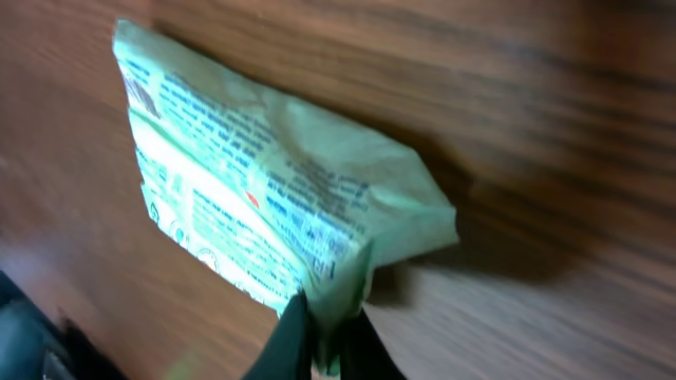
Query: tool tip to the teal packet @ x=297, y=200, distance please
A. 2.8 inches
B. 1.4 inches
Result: B
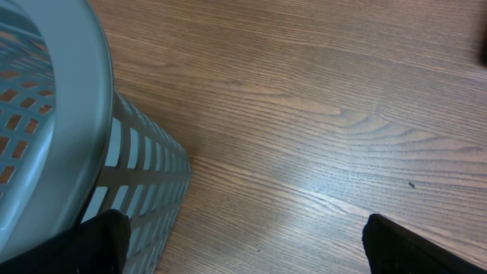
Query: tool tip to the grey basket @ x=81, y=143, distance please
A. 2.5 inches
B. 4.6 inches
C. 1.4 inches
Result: A
